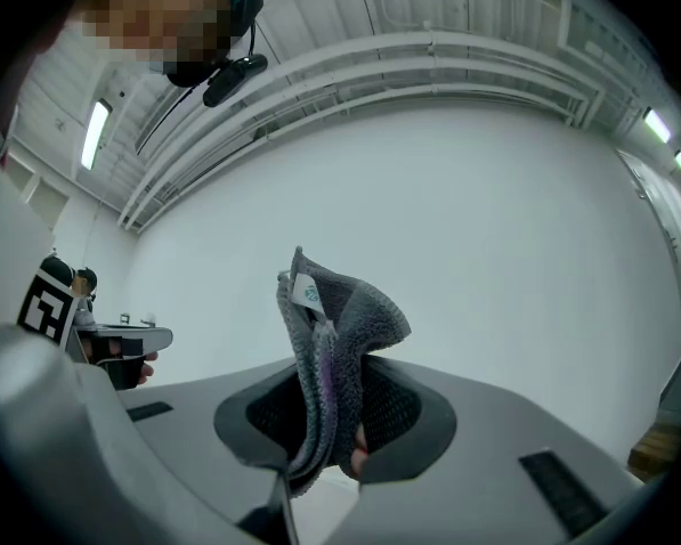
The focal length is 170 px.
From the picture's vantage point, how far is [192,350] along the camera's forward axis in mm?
722

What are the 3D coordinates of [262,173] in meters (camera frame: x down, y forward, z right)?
(-0.686, 1.041, -0.539)

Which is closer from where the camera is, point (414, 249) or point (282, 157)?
point (414, 249)

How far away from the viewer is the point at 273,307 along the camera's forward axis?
661 millimetres

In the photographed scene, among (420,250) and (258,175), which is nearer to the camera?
(420,250)

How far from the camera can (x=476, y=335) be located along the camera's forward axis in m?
0.427

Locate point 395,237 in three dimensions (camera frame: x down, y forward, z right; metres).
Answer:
(-0.129, 0.613, 0.202)

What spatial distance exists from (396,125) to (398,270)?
0.961 m

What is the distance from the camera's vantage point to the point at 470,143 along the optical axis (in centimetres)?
66.7

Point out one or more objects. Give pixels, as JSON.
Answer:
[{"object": "cloth", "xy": [338, 325]}]

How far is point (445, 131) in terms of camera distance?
738mm

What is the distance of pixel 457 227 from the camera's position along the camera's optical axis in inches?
21.83

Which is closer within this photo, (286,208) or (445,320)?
(445,320)

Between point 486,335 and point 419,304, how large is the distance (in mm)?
237

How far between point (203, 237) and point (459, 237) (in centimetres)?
147.1

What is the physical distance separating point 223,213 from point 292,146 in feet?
2.265

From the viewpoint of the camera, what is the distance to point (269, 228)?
2.691 ft

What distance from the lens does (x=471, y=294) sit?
1.542 feet
